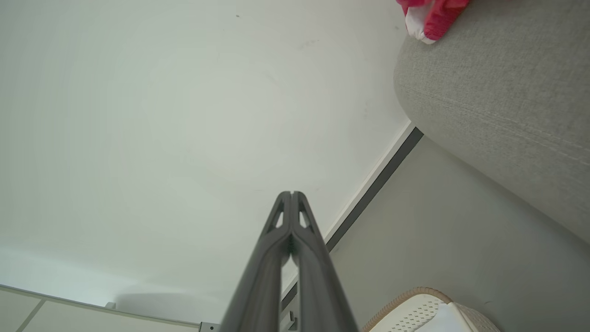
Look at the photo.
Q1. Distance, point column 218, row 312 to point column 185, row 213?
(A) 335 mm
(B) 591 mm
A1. B

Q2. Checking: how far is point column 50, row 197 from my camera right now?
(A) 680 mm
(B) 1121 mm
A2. A

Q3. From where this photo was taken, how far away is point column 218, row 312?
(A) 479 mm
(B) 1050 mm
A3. B

